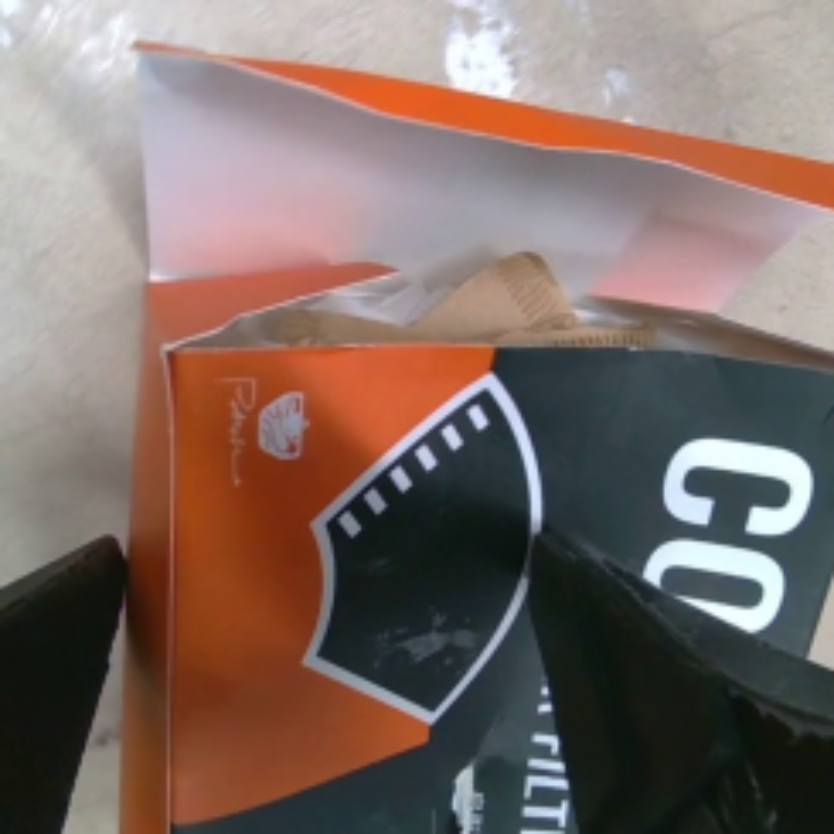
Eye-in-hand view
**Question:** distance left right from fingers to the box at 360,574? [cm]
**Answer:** Just about 0.5 centimetres right.

